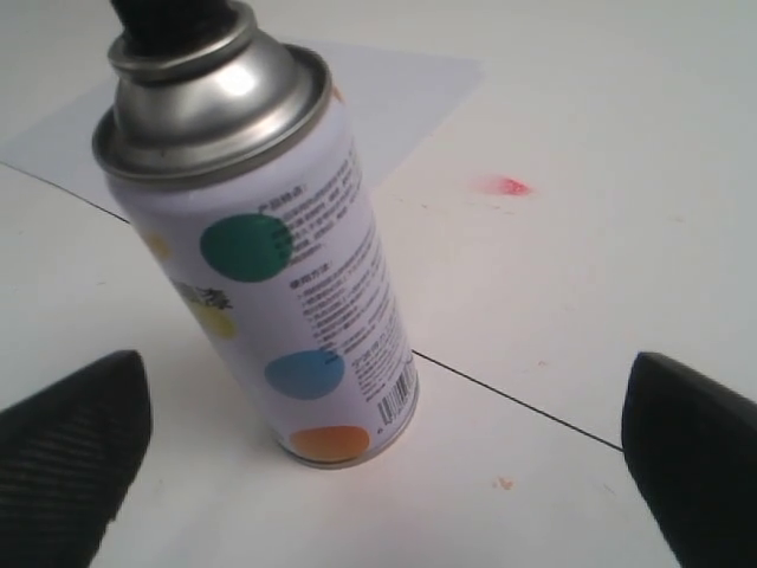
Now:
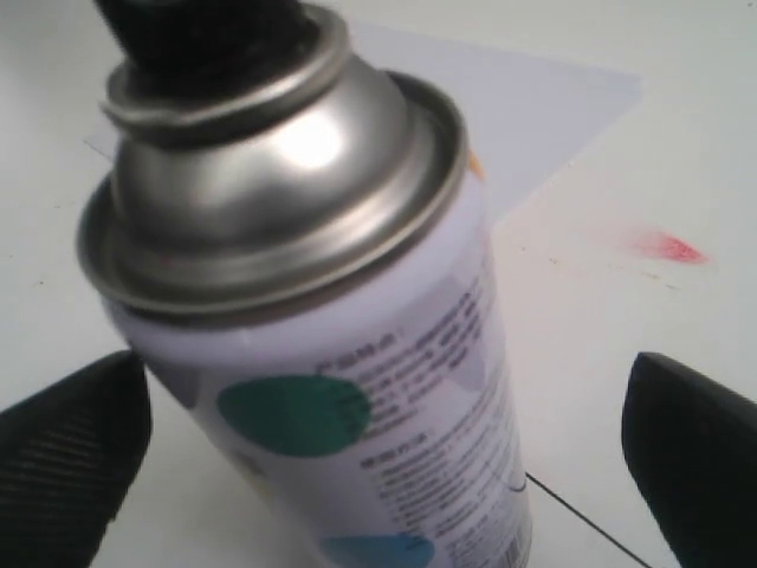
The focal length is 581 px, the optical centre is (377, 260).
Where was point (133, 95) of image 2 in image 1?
[128, 54]
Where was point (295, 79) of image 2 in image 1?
[225, 41]
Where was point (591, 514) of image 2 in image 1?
[461, 368]
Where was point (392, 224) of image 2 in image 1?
[291, 122]
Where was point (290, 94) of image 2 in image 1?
[223, 49]
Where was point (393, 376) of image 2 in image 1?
[303, 217]
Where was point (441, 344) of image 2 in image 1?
[330, 200]
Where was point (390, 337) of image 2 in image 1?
[299, 189]
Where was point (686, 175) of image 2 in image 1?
[516, 133]
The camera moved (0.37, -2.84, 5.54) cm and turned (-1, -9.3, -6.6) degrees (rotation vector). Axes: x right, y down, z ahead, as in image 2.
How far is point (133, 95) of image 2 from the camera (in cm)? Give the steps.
Same point in image 1: (128, 54)
Lens distortion: small
With the camera's turn undone = (128, 54) rotated by (1, 9.3, 6.6) degrees = (256, 32)
Disparity in x = 256 - 133 = 123 px
Pixels from centre = 256 - 377 = -121 px
Depth = (focal length * move right - pixels from centre * move ahead) / disparity = (581 * 0.37 - (-121) * 5.54) / 123 = (214.97 - (-670.34)) / 123 = 885.31 / 123 = 7.2 cm
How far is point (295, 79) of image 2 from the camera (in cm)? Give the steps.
Same point in image 1: (225, 41)
Lens distortion: small
With the camera's turn undone = (225, 41) rotated by (1, 9.3, 6.6) degrees = (348, 25)
Disparity in y = 25 - 79 = -54 px
Pixels from centre = 25 - 260 = -235 px
Depth = (focal length * move down - pixels from centre * move ahead) / disparity = (581 * (-2.84) - (-235) * 5.54) / (-54) = (-1650.04 - (-1301.9)) / (-54) = -348.14 / (-54) = 6.4 cm
